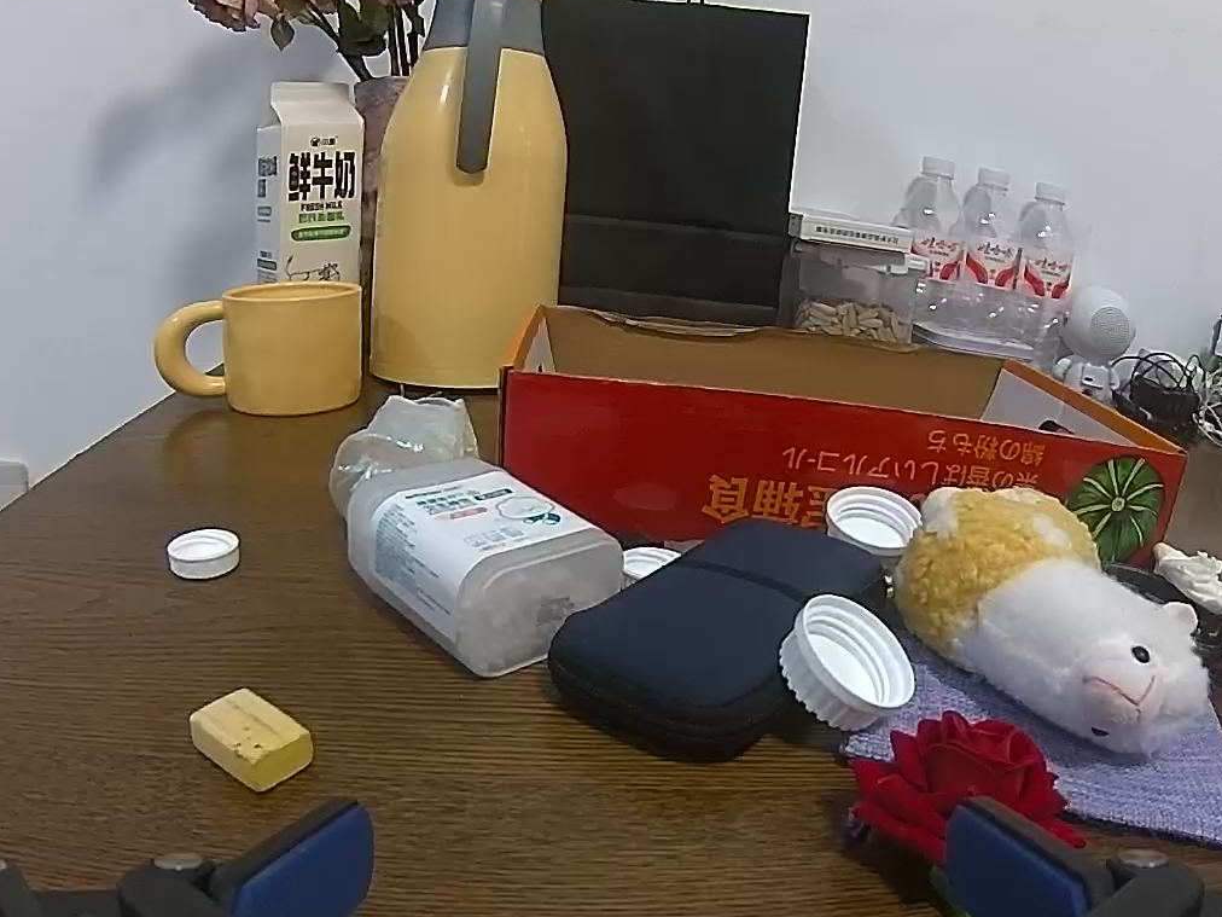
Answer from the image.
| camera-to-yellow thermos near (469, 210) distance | 569 mm. |
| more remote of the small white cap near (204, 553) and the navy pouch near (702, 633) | The small white cap. |
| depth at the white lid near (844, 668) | 251 mm. |
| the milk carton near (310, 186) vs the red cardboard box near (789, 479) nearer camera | The red cardboard box. |
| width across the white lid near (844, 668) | 40 mm. |
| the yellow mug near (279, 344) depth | 522 mm. |
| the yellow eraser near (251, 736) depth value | 223 mm. |
